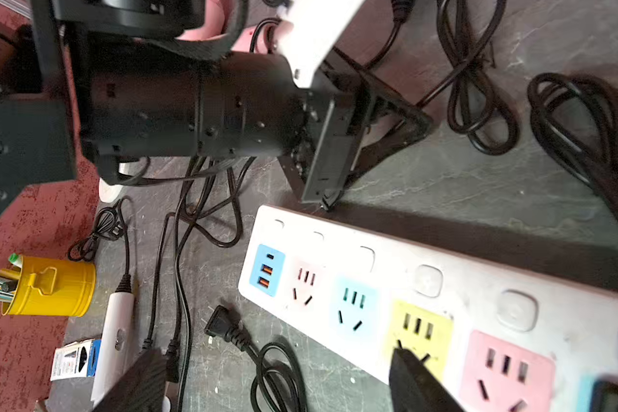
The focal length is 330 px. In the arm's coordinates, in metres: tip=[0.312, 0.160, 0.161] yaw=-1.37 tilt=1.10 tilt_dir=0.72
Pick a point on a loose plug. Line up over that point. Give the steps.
Loose plug: pixel (219, 328)
Spot straight below the gripper: (435, 359)
Error right in the image ≈ -0.203 m
Error up in the image ≈ 0.018 m
Image right, in the arm's axes = (cos(yaw), sin(yaw)) = (cos(-1.37), sin(-1.37)) = (0.199, -0.980)
Image up, in the arm's axes = (-sin(yaw), cos(yaw)) = (0.980, 0.199)
Move = error right × image right + error up × image up = -0.203 × (0.199, -0.980) + 0.018 × (0.980, 0.199) = (-0.023, 0.203) m
Goal = tip + move = (0.312, 0.160) + (-0.023, 0.203) = (0.289, 0.363) m
Length of the move = √((-0.023)² + 0.203²) = 0.204 m
Lined up to begin with (within 0.02 m)? 0.204 ≥ 0.02, so no
